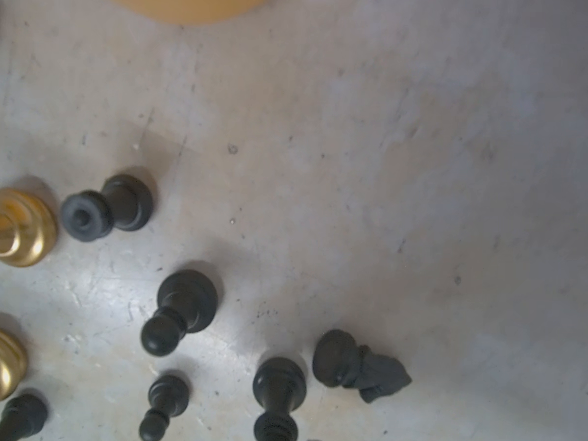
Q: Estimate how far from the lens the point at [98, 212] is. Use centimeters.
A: It's roughly 8.1 cm from the lens.
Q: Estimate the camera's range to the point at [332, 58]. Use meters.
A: The depth is 0.099 m.
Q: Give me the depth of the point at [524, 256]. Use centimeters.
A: I'd estimate 10.9 cm.
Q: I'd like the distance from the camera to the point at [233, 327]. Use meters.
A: Roughly 0.114 m from the viewpoint.
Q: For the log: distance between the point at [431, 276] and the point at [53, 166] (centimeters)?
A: The distance is about 12.9 cm.
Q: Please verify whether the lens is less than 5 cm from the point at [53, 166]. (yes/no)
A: No
